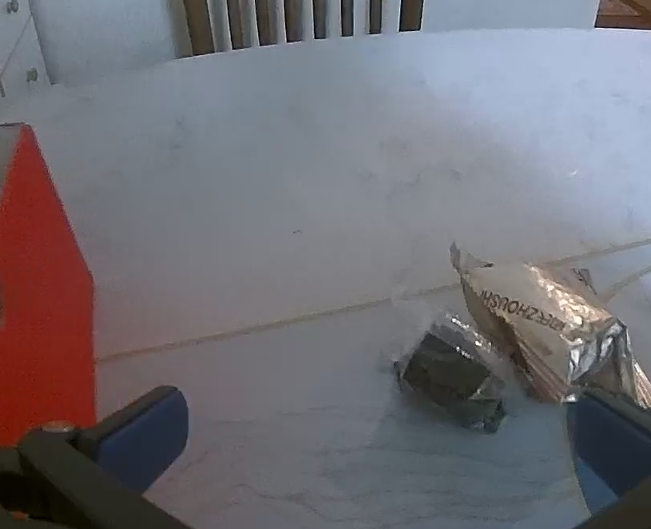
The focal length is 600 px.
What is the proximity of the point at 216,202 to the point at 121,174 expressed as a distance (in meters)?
0.08

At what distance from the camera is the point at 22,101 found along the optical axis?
47.2 cm

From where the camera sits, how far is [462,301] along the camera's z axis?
30.4cm

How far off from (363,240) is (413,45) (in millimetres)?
250

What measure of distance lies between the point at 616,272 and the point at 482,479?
15.3 centimetres

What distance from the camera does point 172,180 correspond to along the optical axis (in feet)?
1.25

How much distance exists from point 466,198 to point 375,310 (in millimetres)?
105

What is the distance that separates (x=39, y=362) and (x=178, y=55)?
104.6 cm

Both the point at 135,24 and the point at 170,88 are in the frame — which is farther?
the point at 135,24

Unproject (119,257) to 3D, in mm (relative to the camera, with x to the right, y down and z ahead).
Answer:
(-121, -4, 335)

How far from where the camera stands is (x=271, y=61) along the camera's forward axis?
0.48 metres

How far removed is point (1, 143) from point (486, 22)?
3.988 ft

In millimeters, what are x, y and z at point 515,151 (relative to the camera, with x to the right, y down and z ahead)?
(130, -78, 392)

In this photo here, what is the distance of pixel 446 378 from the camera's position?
0.24 metres

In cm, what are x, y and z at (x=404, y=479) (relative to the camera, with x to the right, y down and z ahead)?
(3.2, 9.0, 23.9)

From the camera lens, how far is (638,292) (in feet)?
0.99

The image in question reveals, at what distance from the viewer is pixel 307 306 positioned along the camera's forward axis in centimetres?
30.6

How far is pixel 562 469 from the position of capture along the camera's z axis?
0.23 m

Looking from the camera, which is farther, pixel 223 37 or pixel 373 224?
pixel 223 37

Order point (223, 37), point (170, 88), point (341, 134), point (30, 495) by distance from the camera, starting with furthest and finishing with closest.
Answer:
point (223, 37)
point (170, 88)
point (341, 134)
point (30, 495)

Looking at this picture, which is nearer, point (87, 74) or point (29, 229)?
point (29, 229)

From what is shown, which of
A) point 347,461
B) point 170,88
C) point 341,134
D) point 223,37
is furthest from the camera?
point 223,37

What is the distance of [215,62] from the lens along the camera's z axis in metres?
0.49
